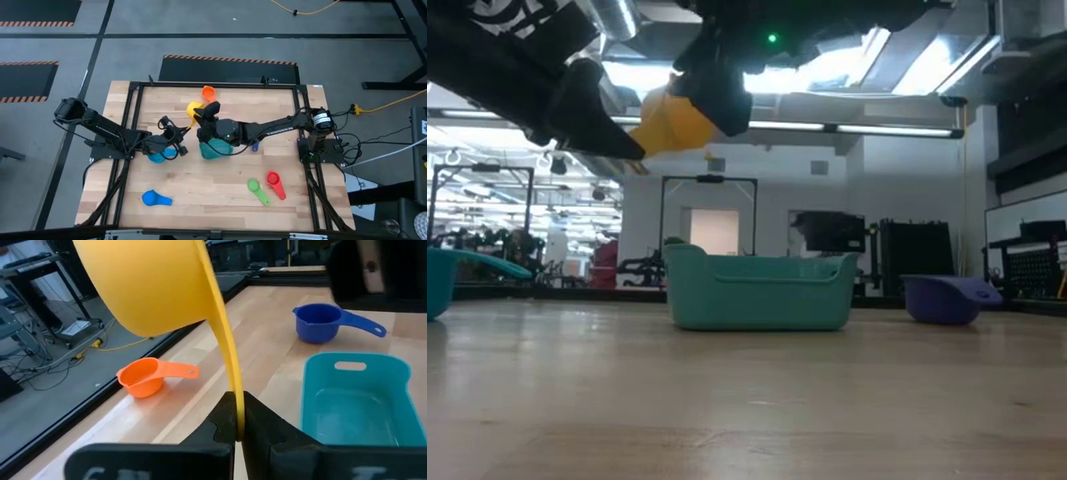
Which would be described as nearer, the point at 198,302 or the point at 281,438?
the point at 281,438

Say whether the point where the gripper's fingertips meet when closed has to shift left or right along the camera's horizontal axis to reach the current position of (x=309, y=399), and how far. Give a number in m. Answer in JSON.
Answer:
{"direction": "right", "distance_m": 0.105}

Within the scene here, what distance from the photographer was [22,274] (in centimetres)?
237.4

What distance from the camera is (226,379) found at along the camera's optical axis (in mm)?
362

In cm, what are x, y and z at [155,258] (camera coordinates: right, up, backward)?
(-2.5, 4.2, -8.8)

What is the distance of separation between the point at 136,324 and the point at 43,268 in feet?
10.89

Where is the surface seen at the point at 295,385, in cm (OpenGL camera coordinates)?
(11.9, -3.4, -32.1)

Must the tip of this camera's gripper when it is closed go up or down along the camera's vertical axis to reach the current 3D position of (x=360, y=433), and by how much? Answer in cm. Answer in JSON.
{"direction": "down", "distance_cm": 6.1}

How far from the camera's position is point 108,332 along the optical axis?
9.608 feet

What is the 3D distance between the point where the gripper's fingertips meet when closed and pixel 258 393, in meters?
0.22

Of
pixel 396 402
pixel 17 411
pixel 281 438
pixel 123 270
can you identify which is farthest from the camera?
pixel 17 411

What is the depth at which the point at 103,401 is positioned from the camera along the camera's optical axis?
1.253 ft

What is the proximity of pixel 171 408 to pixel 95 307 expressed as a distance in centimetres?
425.2

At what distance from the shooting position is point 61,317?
3382mm

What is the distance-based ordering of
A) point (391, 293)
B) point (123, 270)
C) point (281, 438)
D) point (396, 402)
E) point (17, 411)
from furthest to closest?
1. point (17, 411)
2. point (396, 402)
3. point (391, 293)
4. point (123, 270)
5. point (281, 438)

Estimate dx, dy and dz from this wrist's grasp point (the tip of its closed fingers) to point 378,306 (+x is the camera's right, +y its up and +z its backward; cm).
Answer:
(7.9, 4.9, -0.6)

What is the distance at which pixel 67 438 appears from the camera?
0.33m

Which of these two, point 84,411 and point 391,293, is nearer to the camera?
point 391,293

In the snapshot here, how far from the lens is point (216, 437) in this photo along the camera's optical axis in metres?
0.06

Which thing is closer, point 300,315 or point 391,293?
point 391,293

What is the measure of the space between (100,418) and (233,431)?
1.152 feet

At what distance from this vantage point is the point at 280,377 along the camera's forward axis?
34.0 centimetres

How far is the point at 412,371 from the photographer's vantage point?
0.965 feet

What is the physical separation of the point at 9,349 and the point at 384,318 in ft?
11.23

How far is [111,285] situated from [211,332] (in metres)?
0.41

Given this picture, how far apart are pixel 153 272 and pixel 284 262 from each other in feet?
7.99

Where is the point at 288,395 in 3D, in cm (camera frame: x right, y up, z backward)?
(10.5, -4.7, -30.8)
